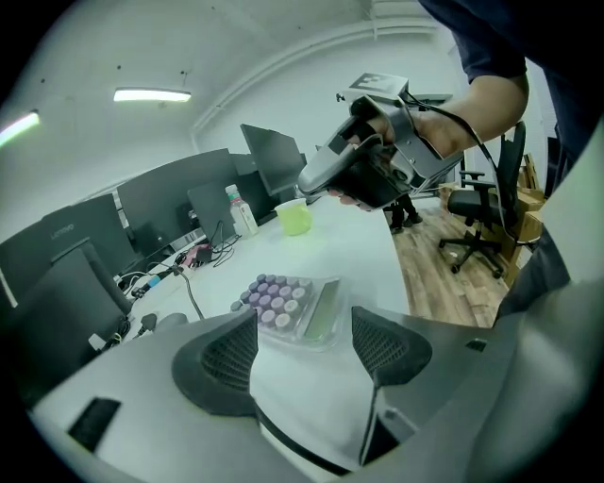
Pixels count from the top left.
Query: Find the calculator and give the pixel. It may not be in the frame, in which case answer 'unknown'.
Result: (294, 305)
